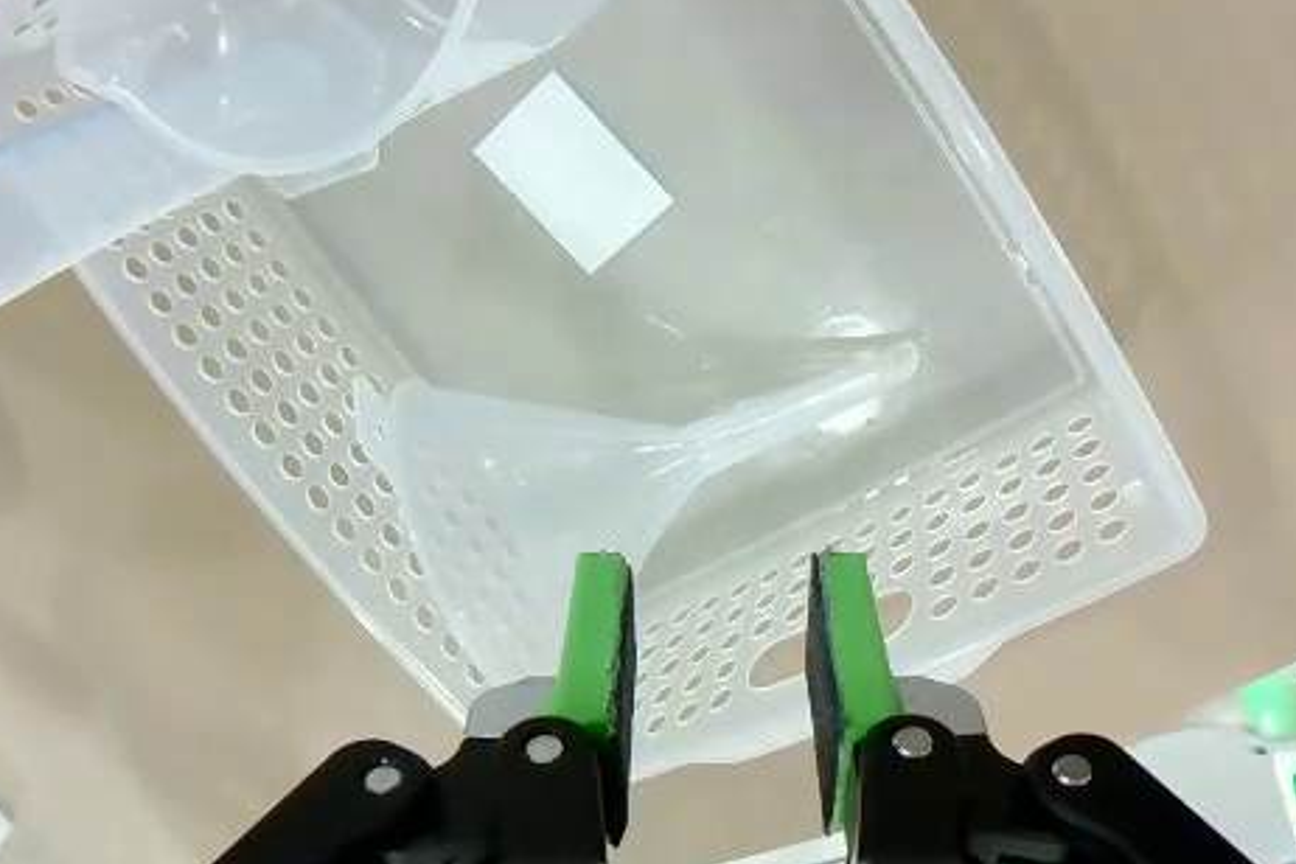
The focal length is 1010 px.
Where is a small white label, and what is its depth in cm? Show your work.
Location: (570, 178)
Opposite edges: (511, 109), (633, 237)
Span in pixels = sqrt((633 - 511)**2 + (237 - 109)**2) = 177 px
Real span ~ 5.2 cm
Depth = focal length * real span / span in pixels = 1010 * 5.2 / 177 = 29.7 cm
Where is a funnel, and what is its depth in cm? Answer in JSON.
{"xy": [590, 455], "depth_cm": 32.0}
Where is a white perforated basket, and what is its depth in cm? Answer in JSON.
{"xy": [997, 486], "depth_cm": 27.7}
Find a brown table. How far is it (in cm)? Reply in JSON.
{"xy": [1249, 77], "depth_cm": 24.0}
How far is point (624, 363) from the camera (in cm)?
31.2
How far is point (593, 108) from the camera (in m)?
0.281
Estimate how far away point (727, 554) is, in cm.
32.9
